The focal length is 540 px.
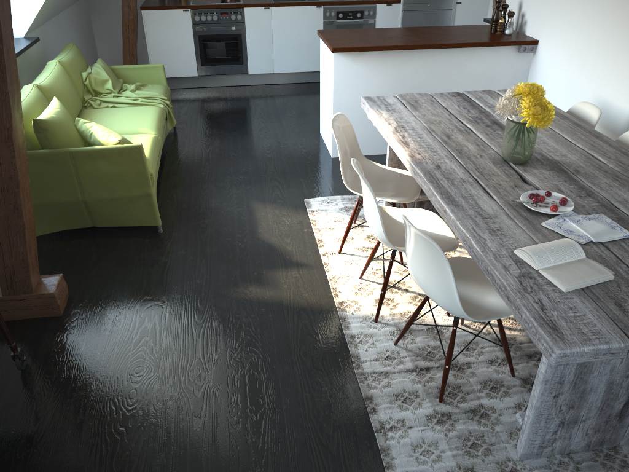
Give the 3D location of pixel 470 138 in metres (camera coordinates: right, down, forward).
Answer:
(0.82, -0.51, 2.87)

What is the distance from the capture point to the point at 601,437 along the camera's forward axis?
2.10 meters

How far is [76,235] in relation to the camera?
11.7 feet

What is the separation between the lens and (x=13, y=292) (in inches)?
108

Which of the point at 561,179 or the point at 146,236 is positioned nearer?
the point at 561,179

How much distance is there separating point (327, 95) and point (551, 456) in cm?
332

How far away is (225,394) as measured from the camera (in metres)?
2.39

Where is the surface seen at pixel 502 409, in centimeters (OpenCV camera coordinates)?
(80, 73, 230)

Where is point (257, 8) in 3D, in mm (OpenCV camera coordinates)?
(-634, -2533, 6080)

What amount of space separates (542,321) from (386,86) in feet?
10.4

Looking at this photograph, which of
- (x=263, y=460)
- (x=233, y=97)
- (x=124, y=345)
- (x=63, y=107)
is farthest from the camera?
(x=233, y=97)

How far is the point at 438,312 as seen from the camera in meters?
2.86

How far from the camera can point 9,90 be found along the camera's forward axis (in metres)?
2.27

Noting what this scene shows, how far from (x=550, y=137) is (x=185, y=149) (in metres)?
3.08

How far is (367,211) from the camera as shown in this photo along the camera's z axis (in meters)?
2.64

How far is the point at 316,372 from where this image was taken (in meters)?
2.50

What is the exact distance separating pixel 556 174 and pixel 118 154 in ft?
7.97

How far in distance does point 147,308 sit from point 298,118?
10.3 feet

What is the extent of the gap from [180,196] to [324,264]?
1391mm

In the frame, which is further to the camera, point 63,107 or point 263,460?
point 63,107

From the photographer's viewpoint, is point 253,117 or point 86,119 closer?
point 86,119

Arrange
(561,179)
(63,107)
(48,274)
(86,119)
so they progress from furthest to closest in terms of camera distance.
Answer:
1. (86,119)
2. (63,107)
3. (48,274)
4. (561,179)

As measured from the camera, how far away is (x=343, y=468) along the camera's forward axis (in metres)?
2.07
